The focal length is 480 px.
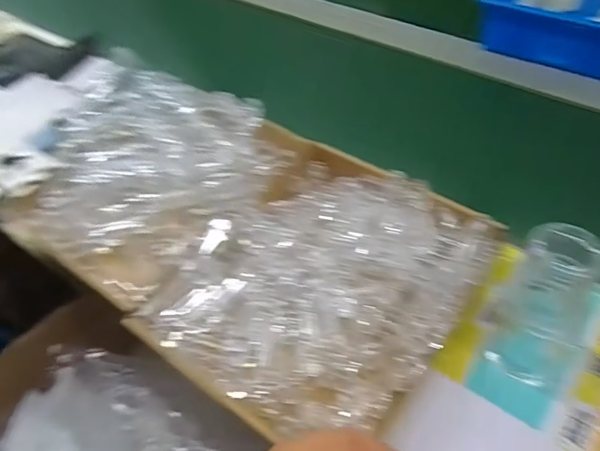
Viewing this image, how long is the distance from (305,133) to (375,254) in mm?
616

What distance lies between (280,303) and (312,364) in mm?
71

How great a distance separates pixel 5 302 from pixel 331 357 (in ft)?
3.569

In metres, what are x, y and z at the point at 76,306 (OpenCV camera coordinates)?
(-0.333, 0.125, 0.768)

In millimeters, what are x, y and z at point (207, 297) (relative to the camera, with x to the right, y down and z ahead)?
(-92, 75, 504)

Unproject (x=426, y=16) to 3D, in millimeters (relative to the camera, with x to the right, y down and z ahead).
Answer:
(387, -626, 1442)

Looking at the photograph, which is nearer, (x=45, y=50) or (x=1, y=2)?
(x=45, y=50)

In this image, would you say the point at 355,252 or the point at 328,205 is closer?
the point at 355,252

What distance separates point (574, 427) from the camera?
0.411 m

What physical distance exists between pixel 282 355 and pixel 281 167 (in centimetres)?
25.5

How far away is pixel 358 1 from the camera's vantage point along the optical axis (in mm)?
1507

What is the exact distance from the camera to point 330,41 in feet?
3.189

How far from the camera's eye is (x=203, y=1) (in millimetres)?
1248

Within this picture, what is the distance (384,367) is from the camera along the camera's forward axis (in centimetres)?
45.9

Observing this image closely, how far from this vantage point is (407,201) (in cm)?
53.4

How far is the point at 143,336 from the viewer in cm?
49.1

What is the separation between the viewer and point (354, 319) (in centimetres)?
48.0

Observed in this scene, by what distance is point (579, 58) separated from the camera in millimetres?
781

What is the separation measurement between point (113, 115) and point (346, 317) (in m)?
0.454

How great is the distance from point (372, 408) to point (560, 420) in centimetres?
17.7

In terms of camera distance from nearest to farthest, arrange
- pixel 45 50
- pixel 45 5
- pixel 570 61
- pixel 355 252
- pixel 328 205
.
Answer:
pixel 355 252 → pixel 328 205 → pixel 570 61 → pixel 45 50 → pixel 45 5

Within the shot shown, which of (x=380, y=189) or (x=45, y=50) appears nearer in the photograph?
(x=380, y=189)

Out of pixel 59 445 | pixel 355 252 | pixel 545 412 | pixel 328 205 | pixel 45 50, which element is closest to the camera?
pixel 545 412
